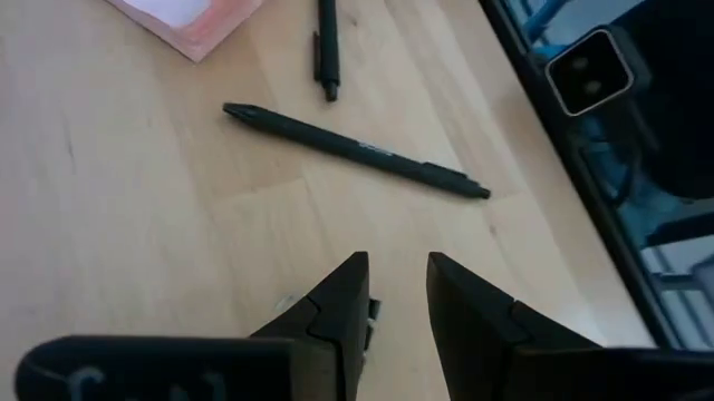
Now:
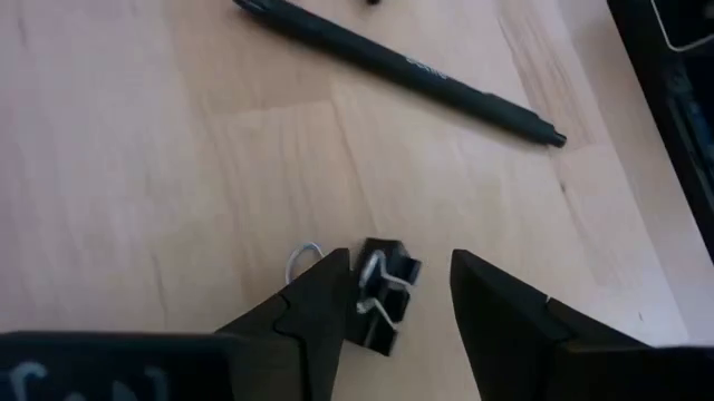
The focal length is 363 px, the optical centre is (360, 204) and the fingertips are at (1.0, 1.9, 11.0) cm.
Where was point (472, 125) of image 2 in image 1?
[415, 188]
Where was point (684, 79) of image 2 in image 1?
[583, 136]
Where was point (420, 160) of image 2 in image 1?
[375, 220]
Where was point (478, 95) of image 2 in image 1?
[417, 165]
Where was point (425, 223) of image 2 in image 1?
[383, 267]
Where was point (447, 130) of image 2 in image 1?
[396, 195]
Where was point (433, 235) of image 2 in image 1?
[389, 275]
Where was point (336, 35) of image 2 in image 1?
[304, 131]
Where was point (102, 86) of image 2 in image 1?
[128, 184]
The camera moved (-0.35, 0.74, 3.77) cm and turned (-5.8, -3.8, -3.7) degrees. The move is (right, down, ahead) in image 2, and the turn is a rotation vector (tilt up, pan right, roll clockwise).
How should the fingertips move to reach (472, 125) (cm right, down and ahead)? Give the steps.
In image 1: (415, 188)
Lens distortion: small
Corrected for the turn = (415, 188) rotated by (5.8, 3.8, 3.7) degrees = (443, 155)
Parallax in y = 155 − 125 = 30 px
Pixels from centre = 155 − 204 = -49 px
Depth = (focal length × move down − pixels from centre × move ahead) ÷ parallax = (363 × 0.74 − (-49) × 3.77) ÷ 30 = (268.62 − (-184.73)) ÷ 30 = 453.35 ÷ 30 = 15.1 cm
Right of the camera = (x − centre x) × depth ÷ focal length = (472 − 360) × 15.1 ÷ 363 = 4.7 cm
Down from the camera = (y − centre y) × depth ÷ focal length = (125 − 204) × 15.1 ÷ 363 = -3.3 cm
Offset = (right, down, depth) − fingertips = (4.7, -3.3, 15.1) − (1.0, 1.9, 11.0) = (3.7, -5.2, 4.1) cm
Between the fingers? no
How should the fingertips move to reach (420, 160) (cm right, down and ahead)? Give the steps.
In image 1: (375, 220)
Lens distortion: small
Corrected for the turn = (375, 220) rotated by (5.8, 3.8, 3.7) degrees = (399, 185)
Parallax in y = 185 − 160 = 25 px
Pixels from centre = 185 − 204 = -19 px
Depth = (focal length × move down − pixels from centre × move ahead) ÷ parallax = (363 × 0.74 − (-19) × 3.77) ÷ 25 = (268.62 − (-71.63)) ÷ 25 = 340.25 ÷ 25 = 13.6 cm
Right of the camera = (x − centre x) × depth ÷ focal length = (420 − 360) × 13.6 ÷ 363 = 2.2 cm
Down from the camera = (y − centre y) × depth ÷ focal length = (160 − 204) × 13.6 ÷ 363 = -1.6 cm
Offset = (right, down, depth) − fingertips = (2.2, -1.6, 13.6) − (1.0, 1.9, 11.0) = (1.2, -3.5, 2.6) cm
Between the fingers? no
